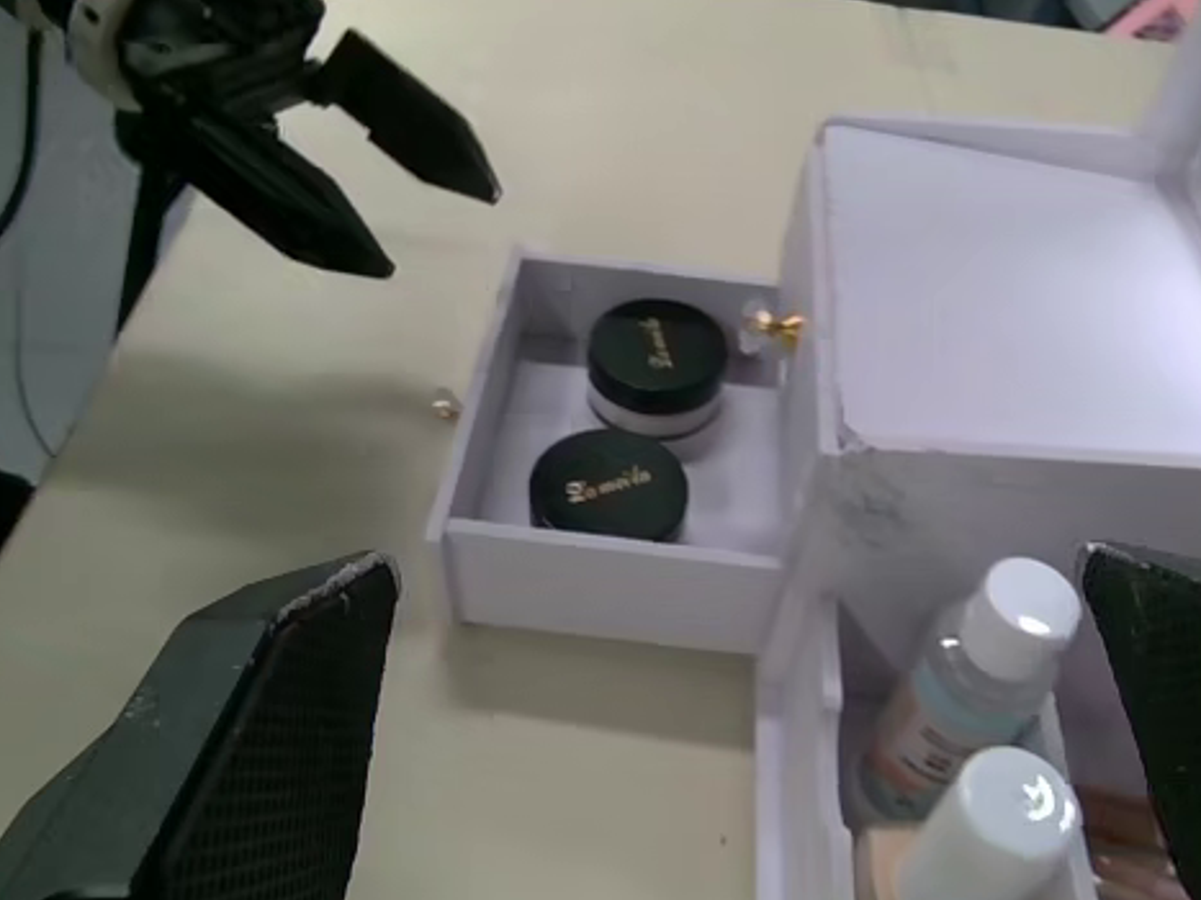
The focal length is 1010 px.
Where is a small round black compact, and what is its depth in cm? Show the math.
Position in the image: (605, 482)
Opposite edges: (533, 474), (687, 492)
Apparent span = √((687 − 533)² + (492 − 474)²) = 155 px
Physical span ≈ 5.0 cm
Depth = focal length × physical span / apparent span = 1010 × 5.0 / 155 = 32.6 cm
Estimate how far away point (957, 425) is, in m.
0.25
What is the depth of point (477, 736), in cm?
31.1
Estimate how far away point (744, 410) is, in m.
0.39
